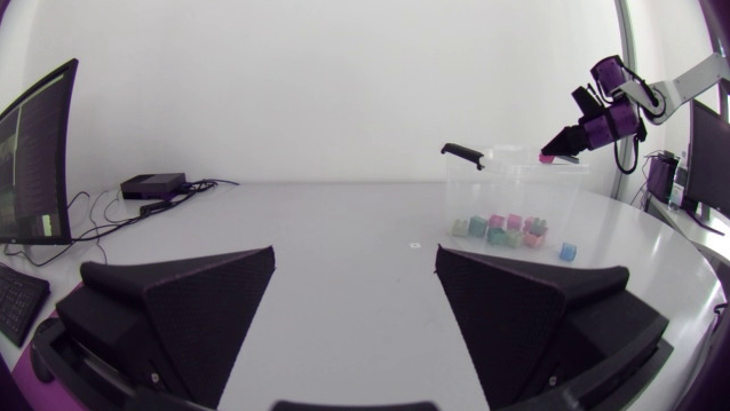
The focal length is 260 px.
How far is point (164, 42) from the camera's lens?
55.6 cm

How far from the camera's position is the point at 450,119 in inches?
29.95

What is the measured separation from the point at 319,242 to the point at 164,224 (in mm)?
396

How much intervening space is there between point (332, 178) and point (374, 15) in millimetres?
525

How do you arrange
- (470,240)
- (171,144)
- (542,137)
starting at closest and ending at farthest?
(470,240) → (171,144) → (542,137)

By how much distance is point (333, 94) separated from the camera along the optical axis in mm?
704

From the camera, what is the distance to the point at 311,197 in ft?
2.263

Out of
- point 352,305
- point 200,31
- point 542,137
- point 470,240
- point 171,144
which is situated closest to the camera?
point 352,305

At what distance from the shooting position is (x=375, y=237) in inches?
19.57

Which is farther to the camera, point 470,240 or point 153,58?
point 153,58

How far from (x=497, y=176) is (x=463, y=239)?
168mm

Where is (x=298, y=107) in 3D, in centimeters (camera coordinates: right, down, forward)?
(-19.7, -29.0, 71.0)

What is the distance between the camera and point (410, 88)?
28.10 inches

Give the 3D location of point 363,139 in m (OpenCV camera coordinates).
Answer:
(-0.004, -0.200, 0.765)

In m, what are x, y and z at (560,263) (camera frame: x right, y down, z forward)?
(0.365, 0.116, 0.377)

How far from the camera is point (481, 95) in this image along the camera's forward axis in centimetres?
73.5

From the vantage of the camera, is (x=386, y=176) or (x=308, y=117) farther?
(x=386, y=176)

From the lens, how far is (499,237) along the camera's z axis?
429mm

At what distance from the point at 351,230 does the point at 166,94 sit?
2.565 feet

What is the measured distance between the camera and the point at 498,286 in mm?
67

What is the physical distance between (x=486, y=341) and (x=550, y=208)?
435 mm

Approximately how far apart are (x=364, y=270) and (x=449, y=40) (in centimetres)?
71.3
